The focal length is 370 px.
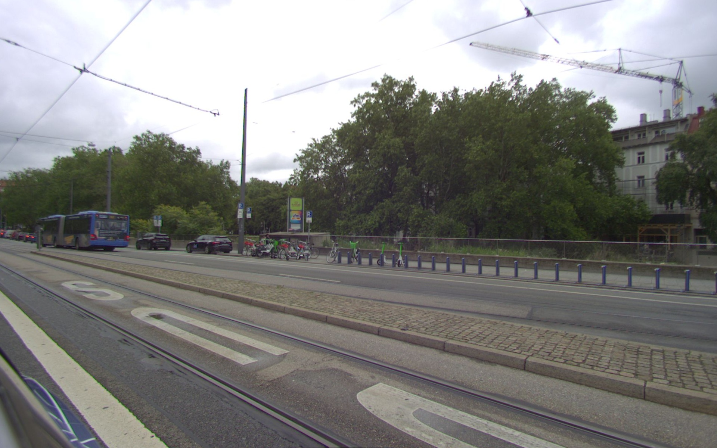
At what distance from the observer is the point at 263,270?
48.9ft

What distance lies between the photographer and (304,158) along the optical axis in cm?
5806

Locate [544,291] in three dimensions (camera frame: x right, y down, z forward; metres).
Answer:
(5.34, 1.87, 10.38)

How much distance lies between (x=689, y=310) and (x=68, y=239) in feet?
125

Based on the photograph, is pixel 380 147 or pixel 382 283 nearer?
pixel 382 283

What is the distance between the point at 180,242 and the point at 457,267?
3259cm

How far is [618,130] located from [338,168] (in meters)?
42.4

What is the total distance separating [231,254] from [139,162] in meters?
44.2

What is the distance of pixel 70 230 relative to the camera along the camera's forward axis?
31.1 meters

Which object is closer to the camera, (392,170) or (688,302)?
(688,302)

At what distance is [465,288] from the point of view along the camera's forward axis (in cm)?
1056

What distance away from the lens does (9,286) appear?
957cm

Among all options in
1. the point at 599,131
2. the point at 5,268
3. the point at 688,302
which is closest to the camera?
the point at 688,302

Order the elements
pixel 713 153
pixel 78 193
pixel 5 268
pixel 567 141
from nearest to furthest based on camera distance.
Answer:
1. pixel 5 268
2. pixel 713 153
3. pixel 567 141
4. pixel 78 193

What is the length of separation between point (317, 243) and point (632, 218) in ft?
138

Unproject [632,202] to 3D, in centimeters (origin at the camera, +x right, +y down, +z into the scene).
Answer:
(3445, -246, 4600)

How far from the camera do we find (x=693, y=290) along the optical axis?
10882mm

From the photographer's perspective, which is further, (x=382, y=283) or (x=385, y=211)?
(x=385, y=211)

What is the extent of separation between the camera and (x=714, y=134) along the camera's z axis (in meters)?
38.2

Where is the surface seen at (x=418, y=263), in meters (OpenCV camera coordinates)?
(3.68, 2.20, 20.81)

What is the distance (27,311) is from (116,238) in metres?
23.4

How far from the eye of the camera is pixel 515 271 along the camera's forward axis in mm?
16363

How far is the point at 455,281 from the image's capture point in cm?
1227
